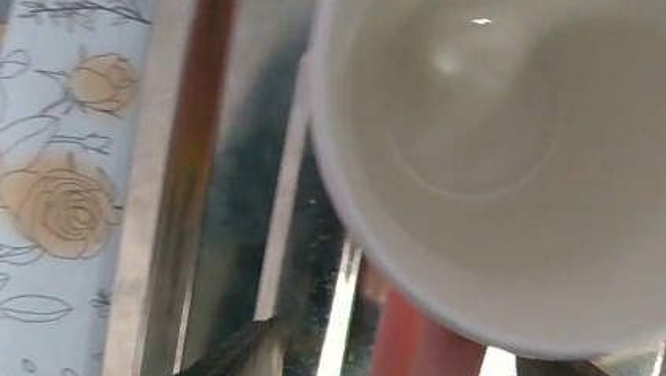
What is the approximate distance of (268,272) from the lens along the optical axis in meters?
0.20

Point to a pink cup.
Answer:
(570, 99)

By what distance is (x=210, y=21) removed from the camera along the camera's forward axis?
19.8 cm

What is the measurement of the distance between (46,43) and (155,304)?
0.262 ft

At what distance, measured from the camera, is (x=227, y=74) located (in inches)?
7.94

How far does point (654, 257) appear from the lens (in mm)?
102

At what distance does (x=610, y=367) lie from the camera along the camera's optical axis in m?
0.20

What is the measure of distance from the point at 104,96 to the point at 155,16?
0.03 m

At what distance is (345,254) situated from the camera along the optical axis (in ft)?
0.67

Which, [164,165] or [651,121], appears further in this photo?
[164,165]

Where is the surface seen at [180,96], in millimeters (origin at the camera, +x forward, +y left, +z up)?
(198, 42, 25)

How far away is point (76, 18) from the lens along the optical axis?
203 millimetres

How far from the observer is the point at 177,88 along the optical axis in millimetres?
197

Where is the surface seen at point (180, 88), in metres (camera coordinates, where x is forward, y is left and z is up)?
(0.197, 0.042, 0.027)

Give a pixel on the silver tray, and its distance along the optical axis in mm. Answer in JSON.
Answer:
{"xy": [208, 181], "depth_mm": 204}

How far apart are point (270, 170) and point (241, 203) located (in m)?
0.01

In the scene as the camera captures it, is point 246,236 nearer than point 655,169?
No

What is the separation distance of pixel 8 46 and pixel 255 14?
70 mm
